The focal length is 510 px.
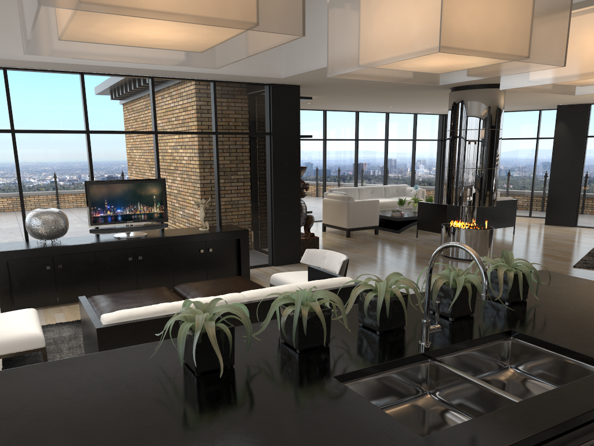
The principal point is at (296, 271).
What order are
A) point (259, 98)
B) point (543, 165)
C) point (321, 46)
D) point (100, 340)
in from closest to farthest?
point (100, 340) < point (321, 46) < point (259, 98) < point (543, 165)

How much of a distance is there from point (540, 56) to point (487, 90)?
270 inches

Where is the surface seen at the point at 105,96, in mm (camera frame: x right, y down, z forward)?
(-2432, -2223, 6497)

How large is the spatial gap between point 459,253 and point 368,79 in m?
6.98

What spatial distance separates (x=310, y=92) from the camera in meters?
8.63

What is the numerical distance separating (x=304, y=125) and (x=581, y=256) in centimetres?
682

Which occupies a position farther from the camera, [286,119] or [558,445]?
[286,119]

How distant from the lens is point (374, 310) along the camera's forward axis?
2073 millimetres

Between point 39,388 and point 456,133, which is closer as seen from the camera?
point 39,388

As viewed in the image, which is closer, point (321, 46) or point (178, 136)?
point (321, 46)

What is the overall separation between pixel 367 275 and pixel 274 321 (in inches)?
212

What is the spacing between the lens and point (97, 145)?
6566 mm

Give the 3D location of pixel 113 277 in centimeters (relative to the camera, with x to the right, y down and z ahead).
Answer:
(-226, 7, 631)

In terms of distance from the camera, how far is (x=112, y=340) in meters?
3.17

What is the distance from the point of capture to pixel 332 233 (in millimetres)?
11215

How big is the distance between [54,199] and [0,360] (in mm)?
2599

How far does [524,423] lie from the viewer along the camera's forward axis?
1388 mm

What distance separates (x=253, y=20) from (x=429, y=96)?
9245 mm

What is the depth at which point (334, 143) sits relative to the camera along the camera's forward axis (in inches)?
510

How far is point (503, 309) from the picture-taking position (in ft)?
7.76

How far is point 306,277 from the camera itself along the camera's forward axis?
550 cm

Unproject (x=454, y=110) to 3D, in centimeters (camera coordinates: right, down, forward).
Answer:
(250, -256, 811)

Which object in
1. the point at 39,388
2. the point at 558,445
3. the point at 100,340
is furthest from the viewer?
the point at 100,340
